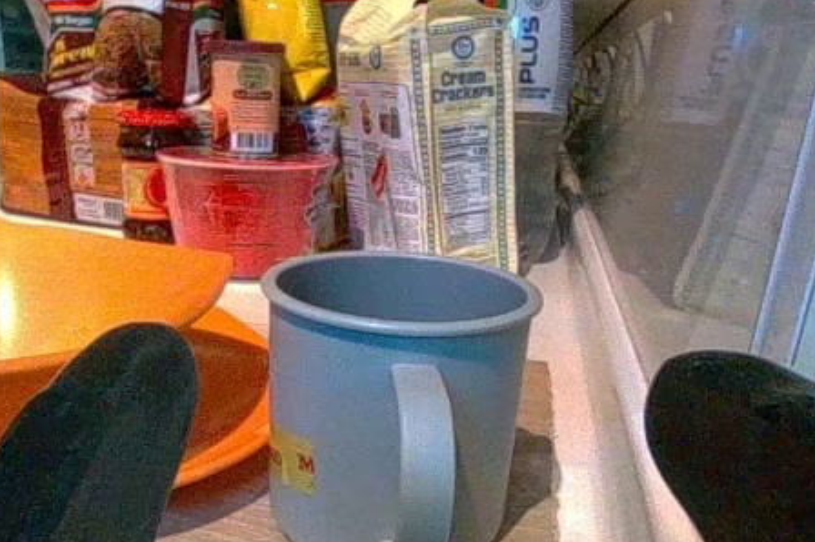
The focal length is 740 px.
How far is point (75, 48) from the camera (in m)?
0.63
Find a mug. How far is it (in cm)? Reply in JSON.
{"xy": [395, 408], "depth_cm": 17.9}
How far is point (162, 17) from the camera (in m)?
0.61
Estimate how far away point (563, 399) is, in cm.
30.7
